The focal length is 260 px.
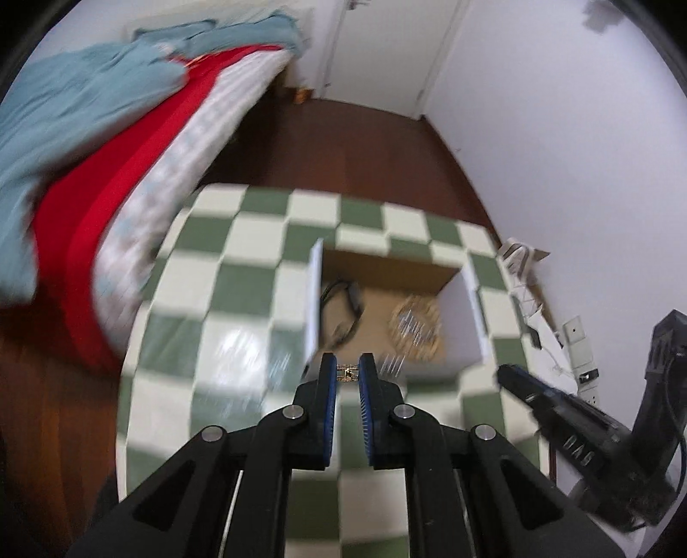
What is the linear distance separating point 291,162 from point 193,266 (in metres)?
1.056

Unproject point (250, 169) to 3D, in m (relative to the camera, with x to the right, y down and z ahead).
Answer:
(-0.444, -0.564, 1.075)

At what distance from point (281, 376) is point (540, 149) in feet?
4.197

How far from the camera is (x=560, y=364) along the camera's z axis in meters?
0.619

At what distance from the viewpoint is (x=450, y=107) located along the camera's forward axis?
148.0 cm

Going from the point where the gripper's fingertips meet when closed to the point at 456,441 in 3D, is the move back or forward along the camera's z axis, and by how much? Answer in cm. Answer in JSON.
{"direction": "back", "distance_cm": 6.7}

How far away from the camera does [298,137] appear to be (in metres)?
1.318

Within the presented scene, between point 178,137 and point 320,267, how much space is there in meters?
0.452

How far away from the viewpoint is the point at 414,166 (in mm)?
1427

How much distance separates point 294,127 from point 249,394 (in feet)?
5.260

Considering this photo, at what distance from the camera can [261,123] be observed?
133.6 cm

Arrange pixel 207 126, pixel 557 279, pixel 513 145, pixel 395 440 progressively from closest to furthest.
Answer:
pixel 395 440 → pixel 207 126 → pixel 557 279 → pixel 513 145

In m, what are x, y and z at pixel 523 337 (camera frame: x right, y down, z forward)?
(0.294, 0.077, 0.361)

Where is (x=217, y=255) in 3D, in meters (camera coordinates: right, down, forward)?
(-0.165, -0.047, 0.310)

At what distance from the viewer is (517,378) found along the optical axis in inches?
6.01

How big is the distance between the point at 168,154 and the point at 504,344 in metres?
0.675

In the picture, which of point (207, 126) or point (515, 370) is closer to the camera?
point (515, 370)

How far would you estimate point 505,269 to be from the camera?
1.423 feet

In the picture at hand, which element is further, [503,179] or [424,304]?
[503,179]

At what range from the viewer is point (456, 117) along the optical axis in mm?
1418

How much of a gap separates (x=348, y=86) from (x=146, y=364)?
2.281m

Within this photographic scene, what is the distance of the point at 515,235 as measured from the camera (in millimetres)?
1012

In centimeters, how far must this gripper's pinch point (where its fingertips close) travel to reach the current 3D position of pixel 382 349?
17.4

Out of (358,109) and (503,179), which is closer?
(503,179)

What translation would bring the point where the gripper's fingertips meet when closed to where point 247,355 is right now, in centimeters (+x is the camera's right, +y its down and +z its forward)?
(-10.3, 3.3, 12.8)

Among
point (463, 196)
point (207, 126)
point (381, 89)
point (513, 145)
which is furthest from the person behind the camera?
point (381, 89)

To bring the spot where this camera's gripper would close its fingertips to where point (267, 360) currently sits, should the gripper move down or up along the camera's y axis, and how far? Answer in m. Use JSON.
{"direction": "down", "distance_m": 0.038}
